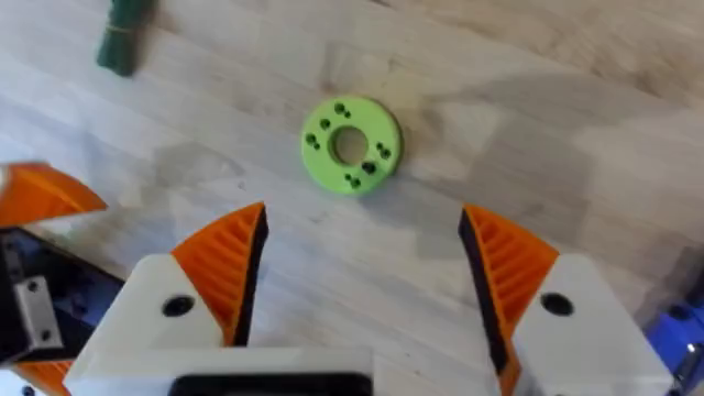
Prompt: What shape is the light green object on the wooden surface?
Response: a round ring

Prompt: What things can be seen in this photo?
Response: a green ring with small holes, orange and white gripper fingers, a dark green object, a blue object, a wooden surface

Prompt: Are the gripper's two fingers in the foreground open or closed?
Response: open

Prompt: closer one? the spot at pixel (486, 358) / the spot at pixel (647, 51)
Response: spot at pixel (647, 51)

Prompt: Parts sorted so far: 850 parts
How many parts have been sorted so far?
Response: 850 parts

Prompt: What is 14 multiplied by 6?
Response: 84

